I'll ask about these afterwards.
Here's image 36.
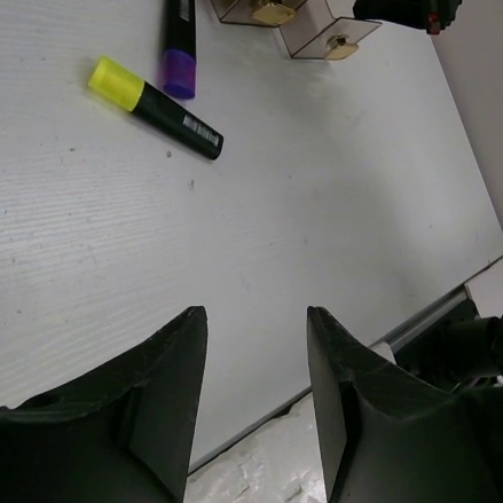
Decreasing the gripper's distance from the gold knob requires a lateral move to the right.
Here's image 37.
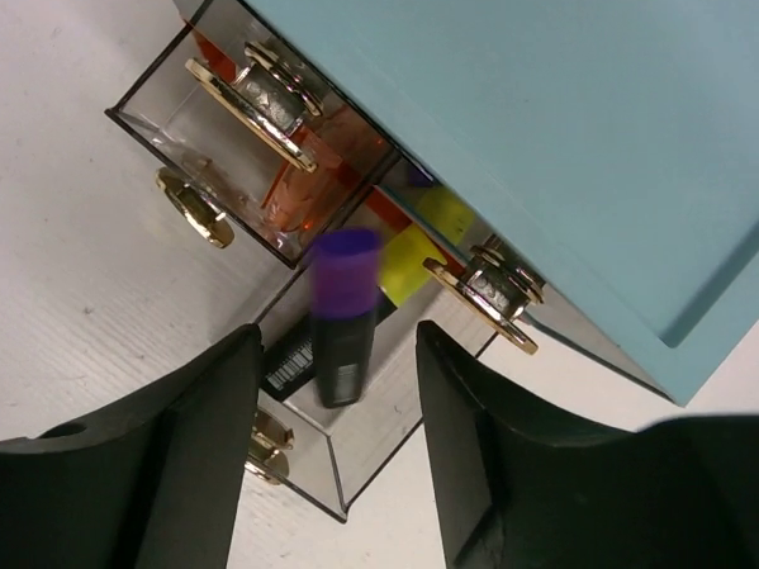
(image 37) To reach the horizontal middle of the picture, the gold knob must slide right.
